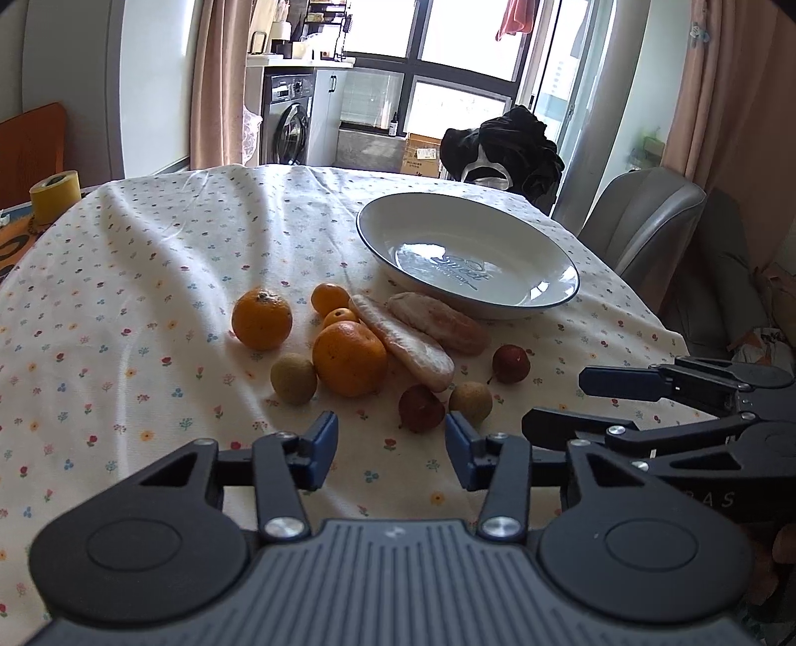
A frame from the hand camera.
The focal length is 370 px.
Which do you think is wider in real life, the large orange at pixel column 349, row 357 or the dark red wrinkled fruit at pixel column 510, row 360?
The large orange.
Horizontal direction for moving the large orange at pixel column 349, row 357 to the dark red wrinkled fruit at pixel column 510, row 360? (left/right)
Right.
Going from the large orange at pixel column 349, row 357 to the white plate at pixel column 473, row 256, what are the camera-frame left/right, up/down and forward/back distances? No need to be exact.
Right: 4 inches / up: 4 inches / forward: 7 inches.
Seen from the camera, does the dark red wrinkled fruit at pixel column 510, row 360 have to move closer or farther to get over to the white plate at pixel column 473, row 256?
Farther.
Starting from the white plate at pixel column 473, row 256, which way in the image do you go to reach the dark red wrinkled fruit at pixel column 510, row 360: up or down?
Down.
